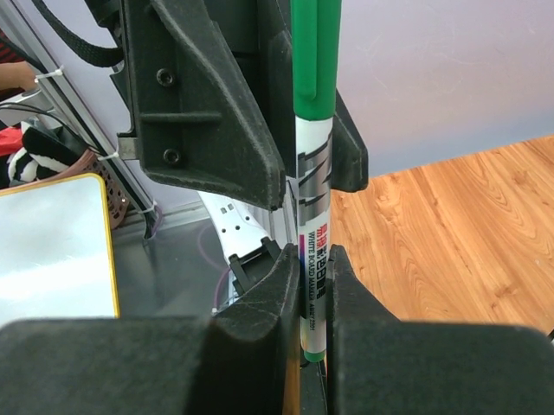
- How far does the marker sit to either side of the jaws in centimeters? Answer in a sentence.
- Centering the tool tip on the marker calls for a sideways translation of 0.3 centimetres right.
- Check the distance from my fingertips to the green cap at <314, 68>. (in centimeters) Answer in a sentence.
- From the fingertips, the distance to the green cap at <314, 68> comes to 8.2 centimetres.
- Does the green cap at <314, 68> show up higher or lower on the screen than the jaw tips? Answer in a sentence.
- In the picture, the green cap at <314, 68> appears higher than the jaw tips.
